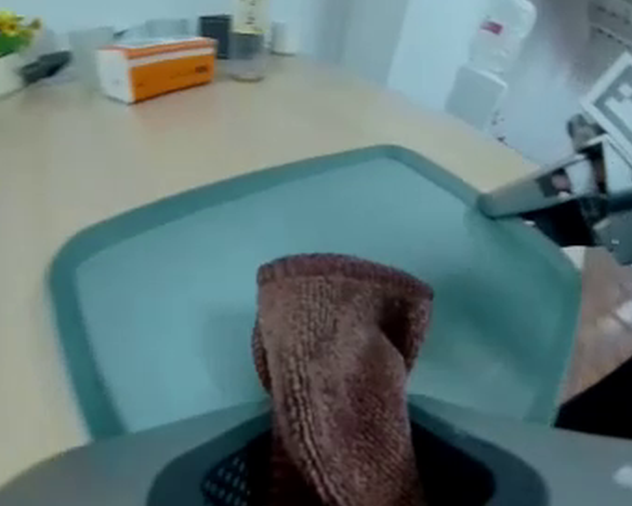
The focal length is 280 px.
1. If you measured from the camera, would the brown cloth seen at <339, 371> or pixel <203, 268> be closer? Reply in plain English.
The brown cloth seen at <339, 371> is the nearer one.
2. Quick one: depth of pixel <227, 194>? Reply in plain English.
Approximately 0.203 metres.
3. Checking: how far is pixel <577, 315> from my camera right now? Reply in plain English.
Close to 0.159 metres.
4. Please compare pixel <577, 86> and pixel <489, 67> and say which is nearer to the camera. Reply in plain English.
It looks like pixel <489, 67> is nearer.
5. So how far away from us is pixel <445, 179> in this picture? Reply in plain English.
Approximately 0.275 metres.
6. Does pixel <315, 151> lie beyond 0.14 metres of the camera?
yes
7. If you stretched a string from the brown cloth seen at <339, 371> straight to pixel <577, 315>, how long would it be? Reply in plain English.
0.207 metres or so.
